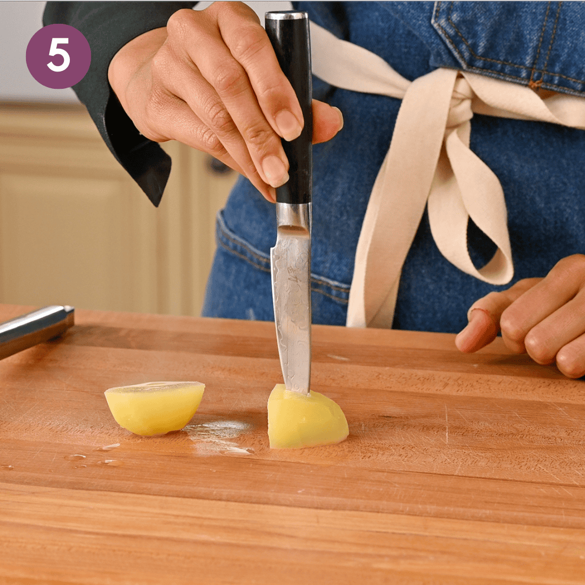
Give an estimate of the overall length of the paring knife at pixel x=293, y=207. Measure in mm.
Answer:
about 198 mm
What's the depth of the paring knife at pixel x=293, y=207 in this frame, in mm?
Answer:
about 528 mm
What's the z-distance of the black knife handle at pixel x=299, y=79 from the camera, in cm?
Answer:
about 51.0 cm
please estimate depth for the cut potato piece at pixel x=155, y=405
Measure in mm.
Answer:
about 509 mm
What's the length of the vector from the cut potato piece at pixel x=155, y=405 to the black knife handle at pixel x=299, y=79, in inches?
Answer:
about 7.1 in
